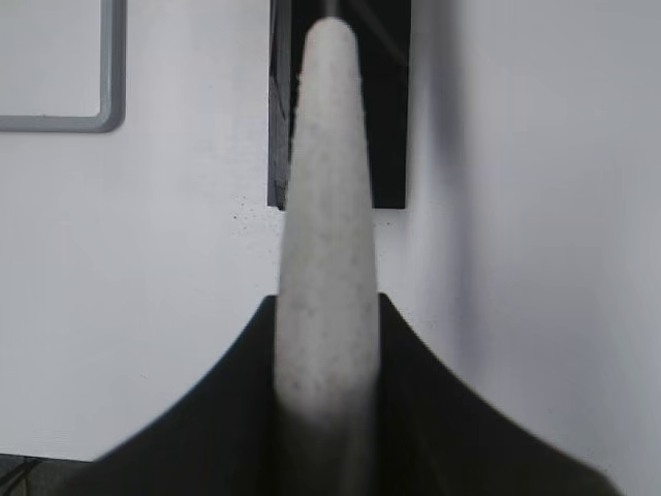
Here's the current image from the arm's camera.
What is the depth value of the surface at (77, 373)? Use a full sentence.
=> The depth of the surface at (77, 373) is 12.4 in.
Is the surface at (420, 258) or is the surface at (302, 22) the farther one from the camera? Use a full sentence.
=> Of the surface at (420, 258) and the surface at (302, 22), the one with the larger depth is the surface at (420, 258).
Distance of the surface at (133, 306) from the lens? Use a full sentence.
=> The distance between the lens and the surface at (133, 306) is 12.2 in.
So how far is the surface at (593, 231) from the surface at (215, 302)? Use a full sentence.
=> The straight-line distance between the surface at (593, 231) and the surface at (215, 302) is 8.6 in.
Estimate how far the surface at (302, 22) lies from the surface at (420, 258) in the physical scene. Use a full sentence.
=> The surface at (420, 258) and the surface at (302, 22) sit about 6.5 in from each other.
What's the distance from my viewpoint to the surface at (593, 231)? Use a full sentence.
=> The distance between the lens and the surface at (593, 231) is 11.1 in.
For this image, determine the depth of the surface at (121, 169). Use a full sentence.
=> Seen from the camera, the surface at (121, 169) lies at a depth of 12.0 in.
